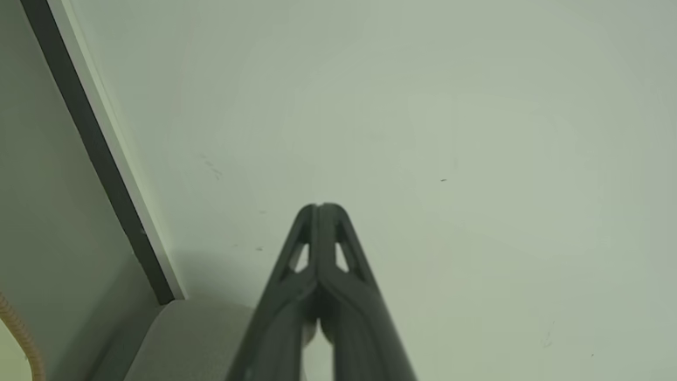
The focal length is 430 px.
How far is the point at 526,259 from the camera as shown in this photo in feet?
2.484

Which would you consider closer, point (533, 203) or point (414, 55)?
point (414, 55)

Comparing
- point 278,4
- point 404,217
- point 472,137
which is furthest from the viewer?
point 404,217

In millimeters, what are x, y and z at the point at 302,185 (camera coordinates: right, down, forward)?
(-59, -8, 700)

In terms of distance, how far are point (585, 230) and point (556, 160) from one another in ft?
0.479

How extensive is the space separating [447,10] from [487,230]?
1.231ft

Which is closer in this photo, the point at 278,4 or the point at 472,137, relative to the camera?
the point at 278,4

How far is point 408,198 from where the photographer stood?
0.717 meters

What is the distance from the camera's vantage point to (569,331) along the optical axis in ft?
2.631

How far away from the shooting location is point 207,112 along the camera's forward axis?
2.057 ft

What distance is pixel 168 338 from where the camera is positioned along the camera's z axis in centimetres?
70.2

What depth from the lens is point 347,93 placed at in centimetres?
62.1

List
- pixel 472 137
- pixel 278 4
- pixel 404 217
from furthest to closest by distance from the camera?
pixel 404 217, pixel 472 137, pixel 278 4

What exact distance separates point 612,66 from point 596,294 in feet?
1.292

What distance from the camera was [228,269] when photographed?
792mm

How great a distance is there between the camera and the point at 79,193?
0.690 meters

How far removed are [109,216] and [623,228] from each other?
90.4 centimetres

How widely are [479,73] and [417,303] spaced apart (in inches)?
17.29

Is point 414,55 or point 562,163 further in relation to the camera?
point 562,163

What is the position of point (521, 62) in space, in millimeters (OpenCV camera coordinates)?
(256, -179, 605)

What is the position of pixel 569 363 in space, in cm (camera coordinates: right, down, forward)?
(46.0, 34.5, 84.3)

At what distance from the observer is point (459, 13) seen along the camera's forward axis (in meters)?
0.569

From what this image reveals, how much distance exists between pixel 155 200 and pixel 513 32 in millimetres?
607
